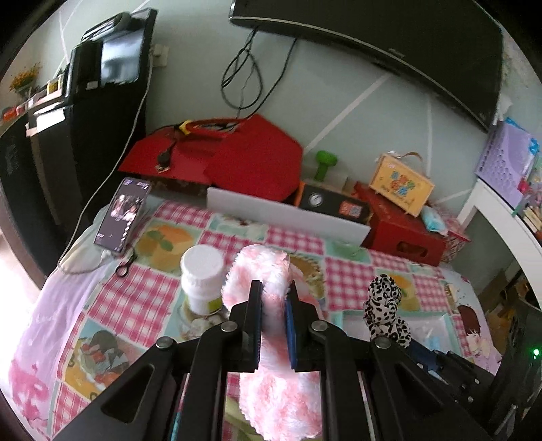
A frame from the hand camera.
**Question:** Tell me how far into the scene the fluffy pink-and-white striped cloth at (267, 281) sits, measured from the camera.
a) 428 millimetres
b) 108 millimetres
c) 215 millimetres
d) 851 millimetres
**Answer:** b

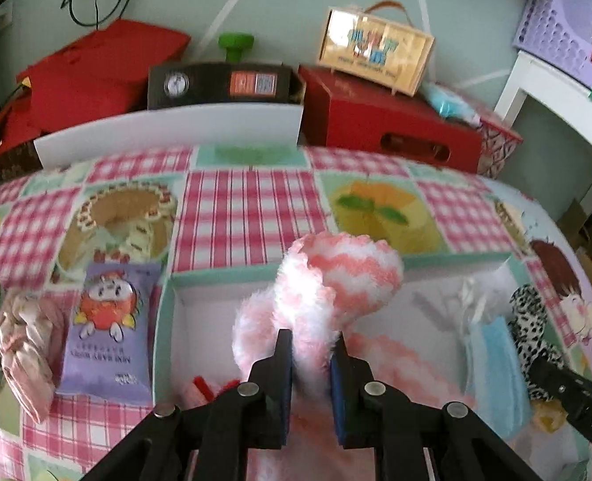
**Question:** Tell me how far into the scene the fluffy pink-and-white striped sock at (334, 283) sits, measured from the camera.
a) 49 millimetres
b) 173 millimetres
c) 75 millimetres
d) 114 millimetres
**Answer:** d

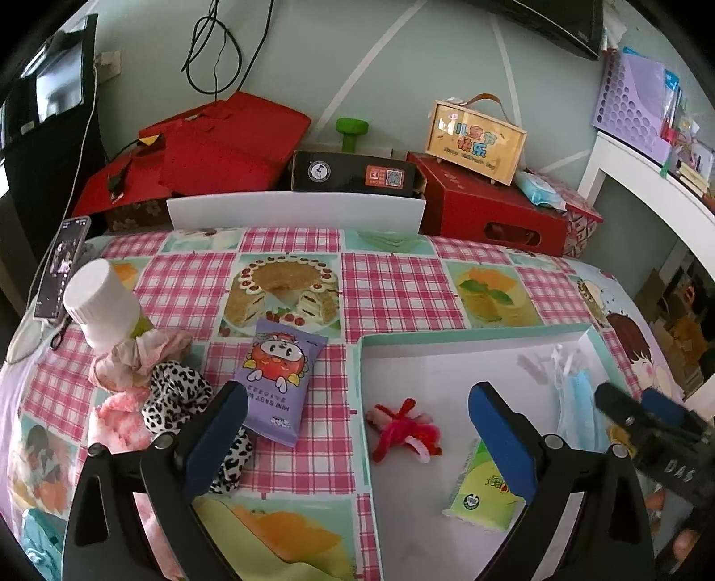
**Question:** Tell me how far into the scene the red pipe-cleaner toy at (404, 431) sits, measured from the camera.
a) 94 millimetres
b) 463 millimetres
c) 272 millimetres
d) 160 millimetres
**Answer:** d

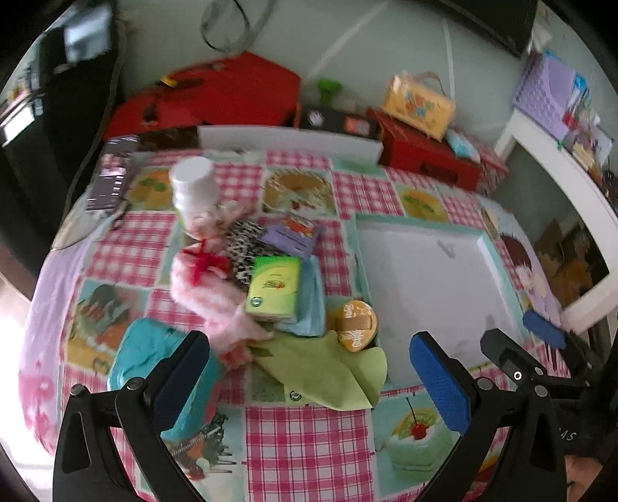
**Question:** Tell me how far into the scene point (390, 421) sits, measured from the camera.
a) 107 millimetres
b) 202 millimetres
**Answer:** b

